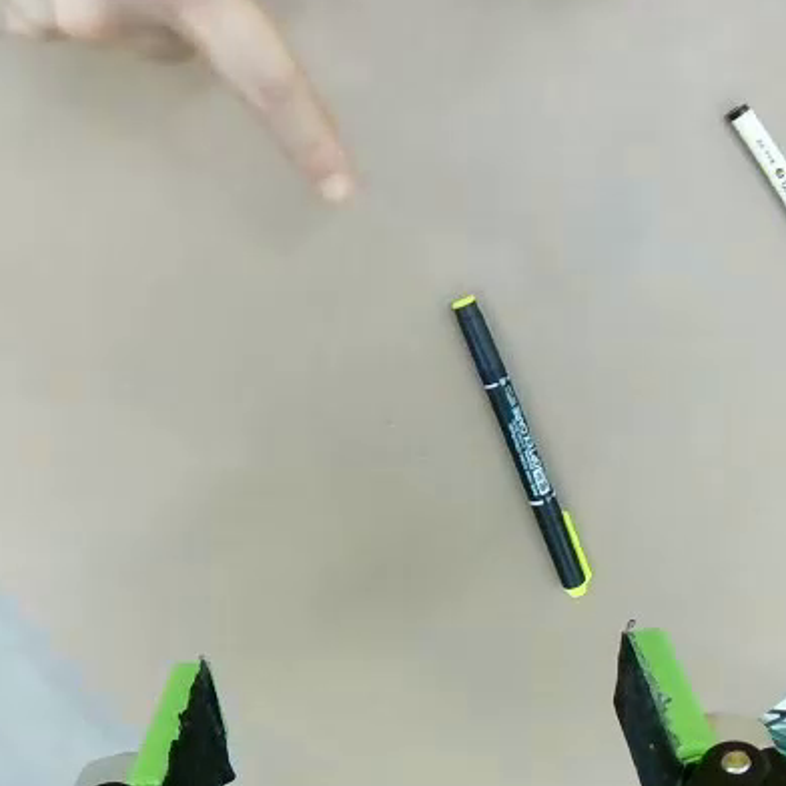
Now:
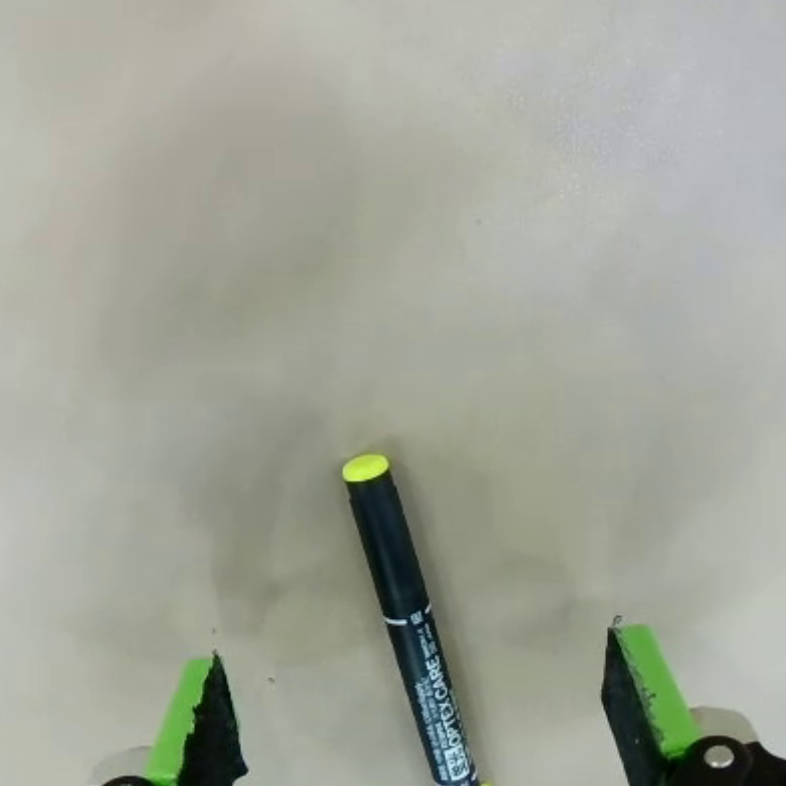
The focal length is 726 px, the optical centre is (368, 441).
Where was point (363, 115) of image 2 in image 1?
[434, 130]
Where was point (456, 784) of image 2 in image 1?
[543, 498]
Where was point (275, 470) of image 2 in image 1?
[414, 315]
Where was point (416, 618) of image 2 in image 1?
[502, 381]
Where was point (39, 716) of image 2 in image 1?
[271, 518]
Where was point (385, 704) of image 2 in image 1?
[492, 456]
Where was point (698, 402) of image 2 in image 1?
[627, 246]
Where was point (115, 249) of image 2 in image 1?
[317, 211]
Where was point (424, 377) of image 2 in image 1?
[483, 254]
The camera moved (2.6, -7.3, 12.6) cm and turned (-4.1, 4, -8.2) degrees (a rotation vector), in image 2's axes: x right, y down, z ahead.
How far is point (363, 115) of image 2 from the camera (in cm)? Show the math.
In image 1: (434, 130)
Lens distortion: too large to triangulate
Depth: about 12.3 cm
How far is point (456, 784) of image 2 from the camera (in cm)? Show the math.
In image 1: (543, 498)
Lens distortion: too large to triangulate
Depth: about 16.3 cm
